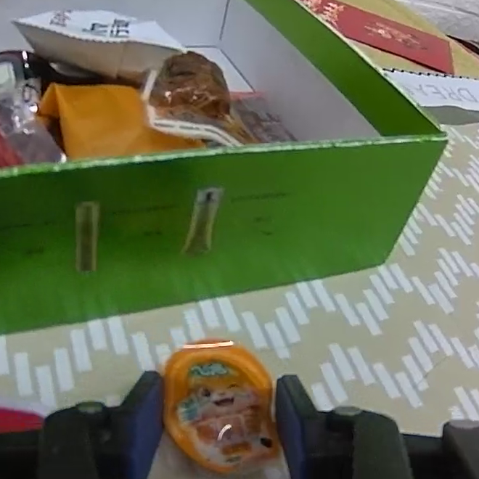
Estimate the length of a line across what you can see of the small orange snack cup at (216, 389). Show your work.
Actual size ≈ 3.8 cm
Edge pixels: (212, 343), (225, 473)
Apparent size = √((225 − 212)² + (473 − 343)²) = 131 px
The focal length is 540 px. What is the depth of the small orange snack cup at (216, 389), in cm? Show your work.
Depth = focal length × actual size / apparent size = 540 × 3.8 / 131 = 15.7 cm
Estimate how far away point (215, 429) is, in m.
0.146
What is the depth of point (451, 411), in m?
0.185
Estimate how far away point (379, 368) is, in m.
0.193
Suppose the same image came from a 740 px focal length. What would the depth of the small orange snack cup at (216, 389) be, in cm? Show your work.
Depth = focal length × actual size / apparent size = 740 × 3.8 / 131 = 21.5 cm
